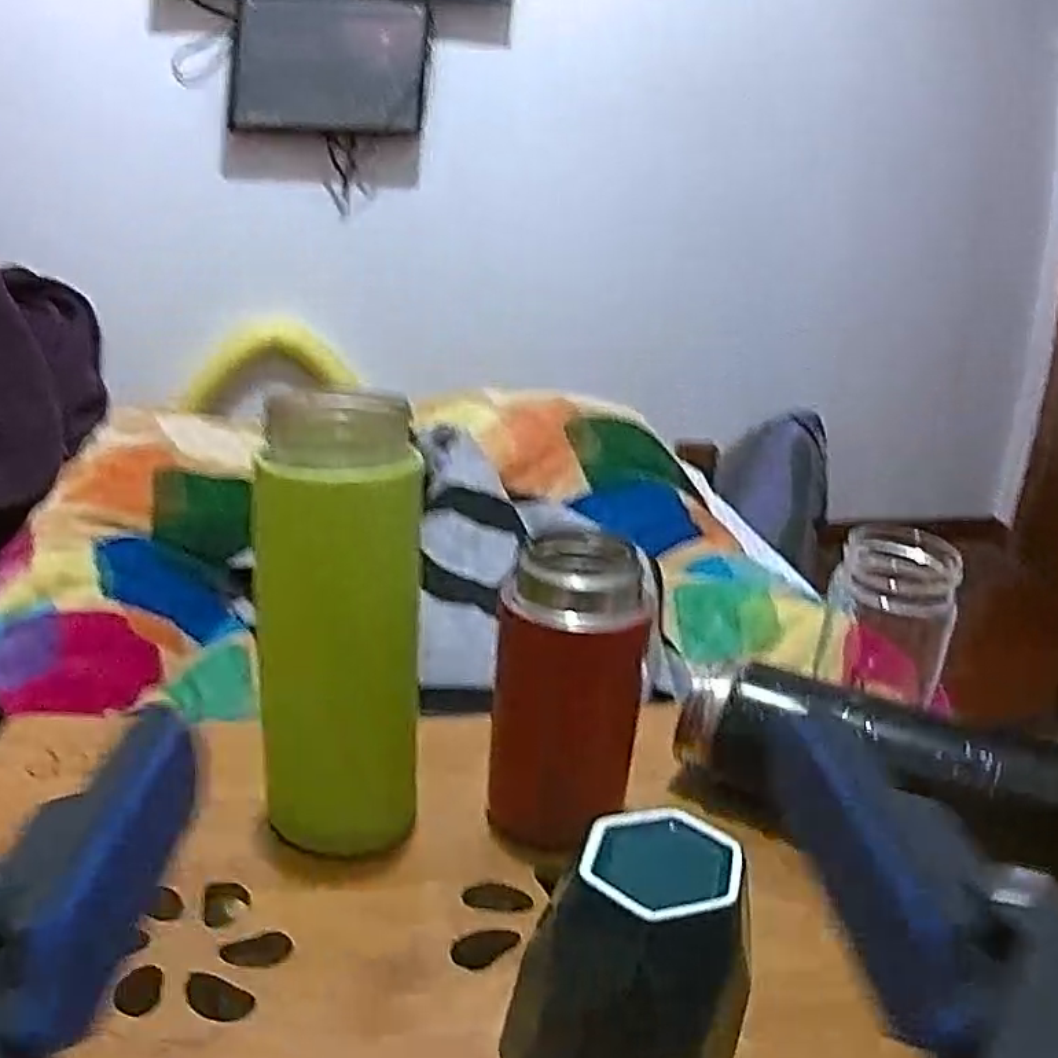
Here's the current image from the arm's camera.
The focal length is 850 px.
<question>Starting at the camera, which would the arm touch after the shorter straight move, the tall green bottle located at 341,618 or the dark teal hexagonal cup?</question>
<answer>The dark teal hexagonal cup</answer>
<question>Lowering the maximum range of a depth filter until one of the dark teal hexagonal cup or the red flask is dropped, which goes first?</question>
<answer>The red flask</answer>
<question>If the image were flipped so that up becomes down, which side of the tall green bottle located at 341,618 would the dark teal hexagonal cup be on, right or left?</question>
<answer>Right</answer>
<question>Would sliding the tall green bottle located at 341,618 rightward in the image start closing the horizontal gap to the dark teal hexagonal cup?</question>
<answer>Yes</answer>
